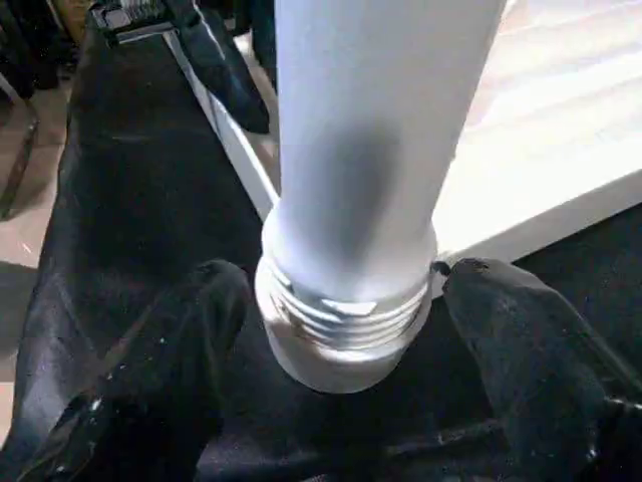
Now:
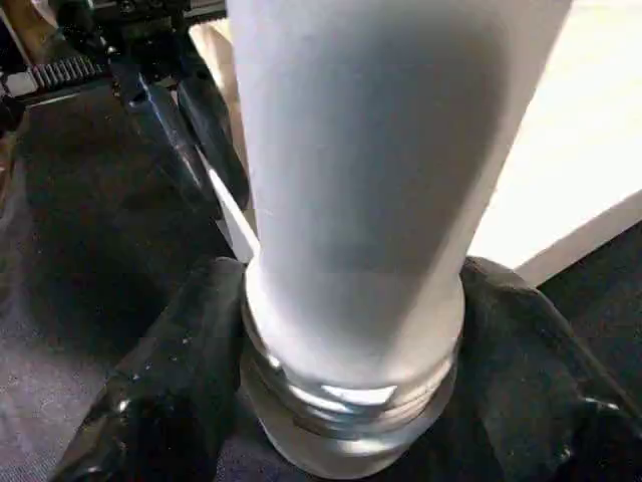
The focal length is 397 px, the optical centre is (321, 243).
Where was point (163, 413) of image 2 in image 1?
on the gripper
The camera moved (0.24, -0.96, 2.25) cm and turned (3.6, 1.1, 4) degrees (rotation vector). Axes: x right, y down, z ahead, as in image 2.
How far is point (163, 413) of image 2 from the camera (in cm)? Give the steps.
Same point in image 1: it moves with the camera, so can't triangulate
Depth by eye ≈ 6.1 cm
